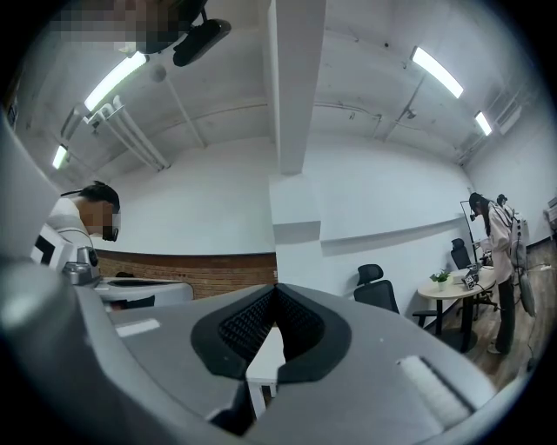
Given the point at [171, 119] and the point at [272, 219], return the one closer to the camera.

The point at [272, 219]

Say which is more distant from the camera: the point at [178, 253] or the point at [180, 189].

The point at [180, 189]

If I drew a straight line from the point at [171, 119] to the point at [183, 221], how long would it be in metres?

1.46 metres

How far away does the point at [231, 275] sit from the point where this was shot in metres?

1.25 metres

Compute the depth of the point at [387, 194] in camera coordinates. Use metres.

1.35 metres

